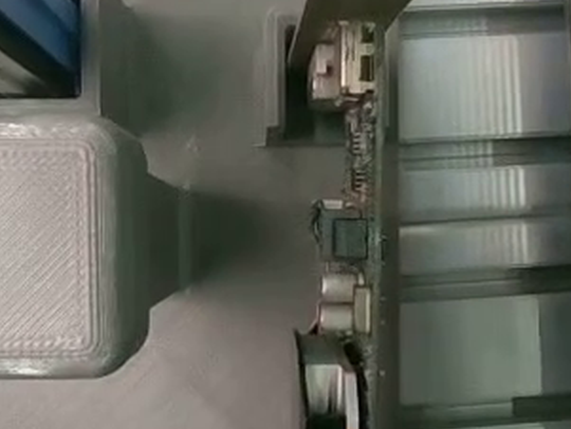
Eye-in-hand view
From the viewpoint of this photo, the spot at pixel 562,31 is 22.8 cm away.
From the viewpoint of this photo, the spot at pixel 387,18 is 13.5 cm away.
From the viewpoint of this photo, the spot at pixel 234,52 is 22.2 cm away.
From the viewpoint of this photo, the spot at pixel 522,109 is 22.8 cm away.
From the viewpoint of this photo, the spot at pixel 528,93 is 22.8 cm away.
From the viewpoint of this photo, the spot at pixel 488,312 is 22.7 cm away.
